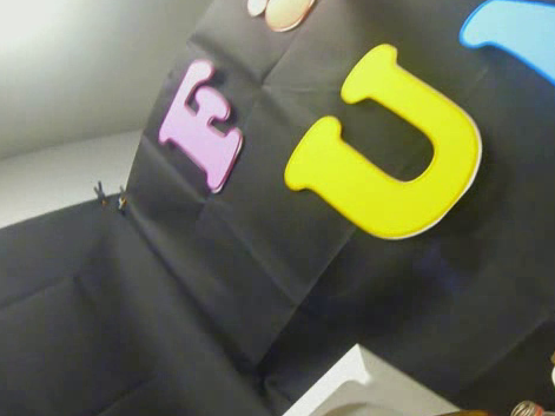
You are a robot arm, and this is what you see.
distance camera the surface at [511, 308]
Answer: Approximately 51.8 cm
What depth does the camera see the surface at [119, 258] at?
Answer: Approximately 116.5 cm
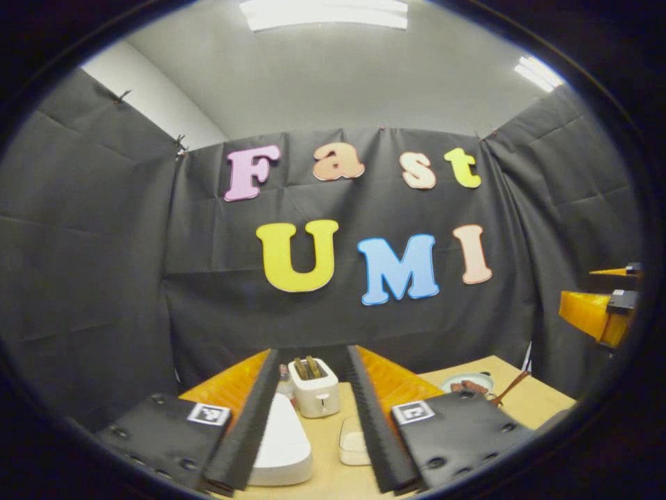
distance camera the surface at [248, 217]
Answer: Approximately 98.6 cm
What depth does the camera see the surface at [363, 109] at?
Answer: Approximately 222.8 cm
